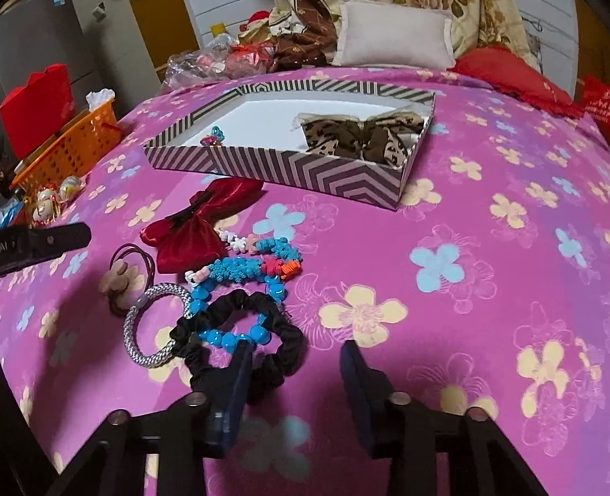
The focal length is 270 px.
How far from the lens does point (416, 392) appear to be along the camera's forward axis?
0.348 ft

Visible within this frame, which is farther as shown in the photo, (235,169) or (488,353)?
(235,169)

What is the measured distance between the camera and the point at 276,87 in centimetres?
39.0

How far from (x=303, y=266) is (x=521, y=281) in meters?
0.149

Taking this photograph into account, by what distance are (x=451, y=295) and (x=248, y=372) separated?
11.9 centimetres

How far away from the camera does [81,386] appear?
124 mm

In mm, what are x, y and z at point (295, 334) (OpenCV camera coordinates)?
(-5, 41, 121)

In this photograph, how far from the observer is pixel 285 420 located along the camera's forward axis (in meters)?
0.107

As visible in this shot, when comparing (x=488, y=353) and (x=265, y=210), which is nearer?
(x=488, y=353)

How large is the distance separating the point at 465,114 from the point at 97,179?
0.630 meters

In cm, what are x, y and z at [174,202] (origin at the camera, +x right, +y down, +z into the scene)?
(-13.1, -4.9, 24.8)

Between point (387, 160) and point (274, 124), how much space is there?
193mm

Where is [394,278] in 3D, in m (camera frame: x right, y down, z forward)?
(0.053, 0.017, 0.152)

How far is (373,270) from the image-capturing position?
0.518 feet

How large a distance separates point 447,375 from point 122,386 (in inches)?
7.51

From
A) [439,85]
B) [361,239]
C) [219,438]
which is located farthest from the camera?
[439,85]

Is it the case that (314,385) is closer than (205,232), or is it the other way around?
(314,385)

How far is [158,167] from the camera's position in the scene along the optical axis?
1.031ft

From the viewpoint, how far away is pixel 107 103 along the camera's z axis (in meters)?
0.436

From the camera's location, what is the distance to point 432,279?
147mm

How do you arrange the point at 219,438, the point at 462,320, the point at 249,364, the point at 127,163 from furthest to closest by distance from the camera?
the point at 127,163, the point at 462,320, the point at 249,364, the point at 219,438

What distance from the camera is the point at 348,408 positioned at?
0.107 meters

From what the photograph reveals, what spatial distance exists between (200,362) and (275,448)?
0.196 ft
